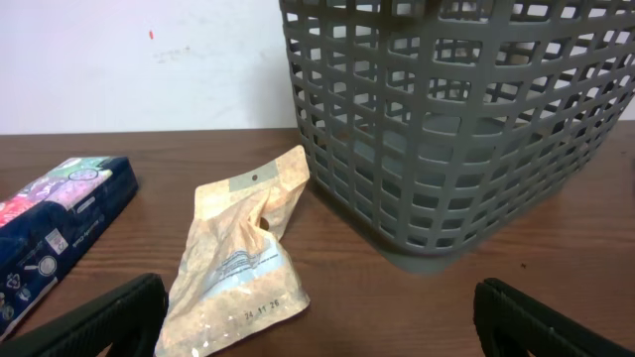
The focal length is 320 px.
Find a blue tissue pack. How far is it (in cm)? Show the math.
Location: (61, 212)
Edges: (7, 200), (77, 261)
Apparent size = sqrt((77 - 7)^2 + (261 - 200)^2) = 93 px
Physical size ≈ 8.5 cm
Depth = focal length * physical size / apparent size = 320 * 8.5 / 93 = 29.2 cm
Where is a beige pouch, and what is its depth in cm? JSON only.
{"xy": [236, 293], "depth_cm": 24.3}
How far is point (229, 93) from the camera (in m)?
0.579
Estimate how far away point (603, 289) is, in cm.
30.2
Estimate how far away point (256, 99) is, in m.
0.589
